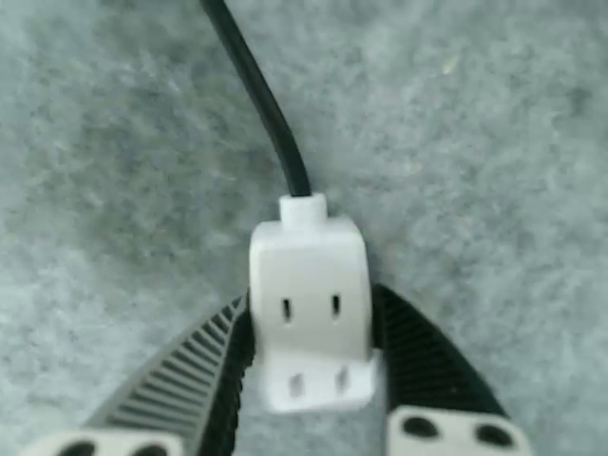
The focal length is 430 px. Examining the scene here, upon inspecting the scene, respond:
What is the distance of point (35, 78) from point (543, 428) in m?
0.186

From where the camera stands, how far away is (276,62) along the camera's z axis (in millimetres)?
105

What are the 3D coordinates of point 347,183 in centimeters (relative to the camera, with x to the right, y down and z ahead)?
(1.2, -1.3, 11.7)

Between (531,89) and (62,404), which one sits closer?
(531,89)

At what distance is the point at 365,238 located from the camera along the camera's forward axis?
0.123m

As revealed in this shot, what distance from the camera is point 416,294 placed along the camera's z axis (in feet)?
0.424

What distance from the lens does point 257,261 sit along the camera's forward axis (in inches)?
4.28

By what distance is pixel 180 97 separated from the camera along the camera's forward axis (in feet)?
0.363

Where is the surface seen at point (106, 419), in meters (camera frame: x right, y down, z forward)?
(-0.036, 0.035, 0.080)

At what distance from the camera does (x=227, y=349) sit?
0.100 m

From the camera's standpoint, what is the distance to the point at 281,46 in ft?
0.338

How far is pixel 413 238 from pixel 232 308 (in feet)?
0.178

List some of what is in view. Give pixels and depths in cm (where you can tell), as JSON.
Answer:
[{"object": "black cord", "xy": [257, 105]}, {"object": "white outlet socket", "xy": [310, 313], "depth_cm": 11.0}]

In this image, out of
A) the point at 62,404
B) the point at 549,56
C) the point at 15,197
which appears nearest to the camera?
the point at 549,56

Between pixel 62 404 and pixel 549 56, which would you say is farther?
pixel 62 404

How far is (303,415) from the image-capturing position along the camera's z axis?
14.5cm

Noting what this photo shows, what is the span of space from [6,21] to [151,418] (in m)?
0.099

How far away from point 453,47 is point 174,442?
102 millimetres
